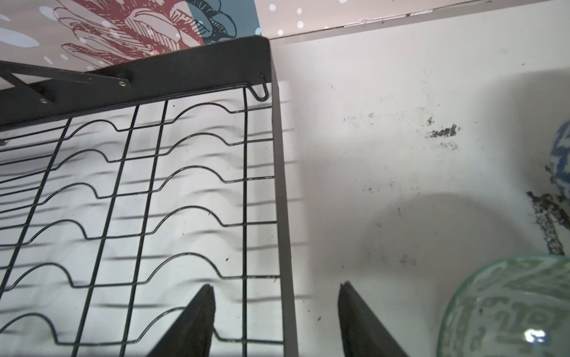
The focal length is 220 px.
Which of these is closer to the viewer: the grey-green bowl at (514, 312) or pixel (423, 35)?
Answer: the grey-green bowl at (514, 312)
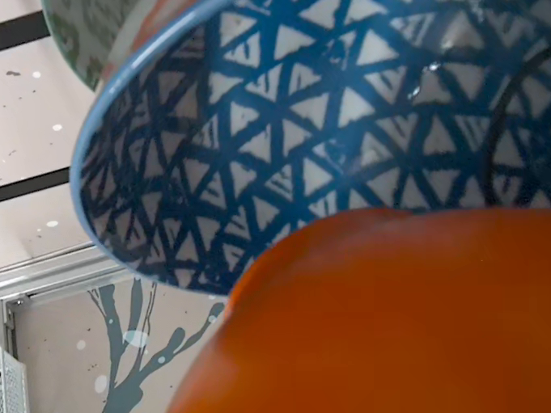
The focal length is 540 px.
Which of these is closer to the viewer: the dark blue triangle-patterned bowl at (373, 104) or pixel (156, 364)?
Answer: the dark blue triangle-patterned bowl at (373, 104)
